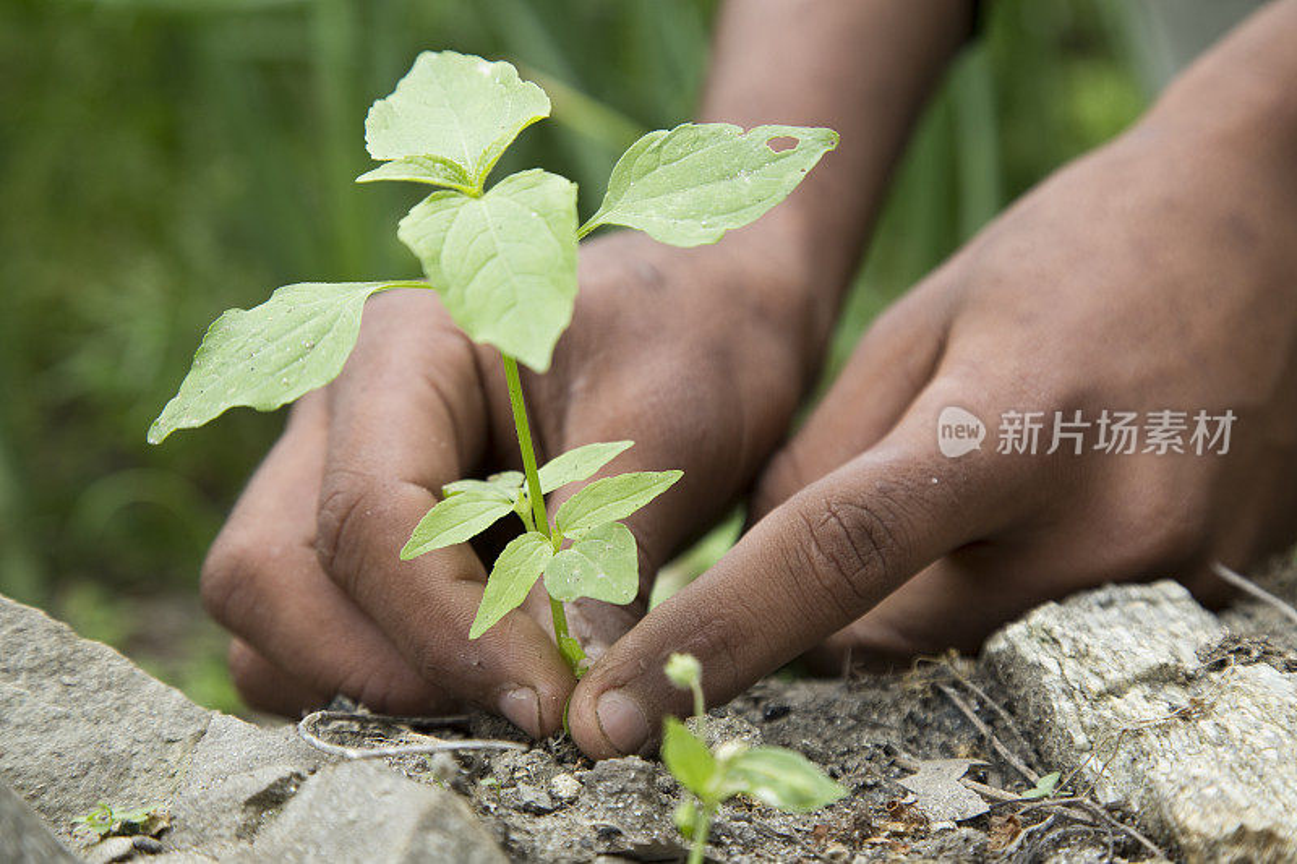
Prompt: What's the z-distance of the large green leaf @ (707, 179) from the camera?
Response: 34.8 cm.

